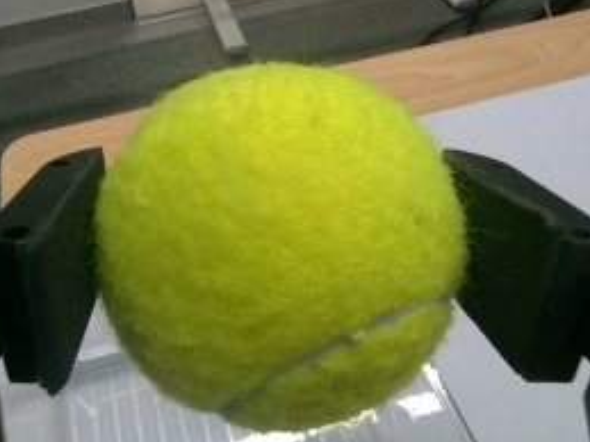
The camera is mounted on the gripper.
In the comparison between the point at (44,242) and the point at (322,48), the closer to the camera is the point at (44,242).
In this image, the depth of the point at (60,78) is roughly 4.8 feet.
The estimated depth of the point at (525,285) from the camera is 0.3 feet.
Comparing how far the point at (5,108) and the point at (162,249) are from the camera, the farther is the point at (5,108).
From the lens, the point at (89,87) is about 4.7 feet away.
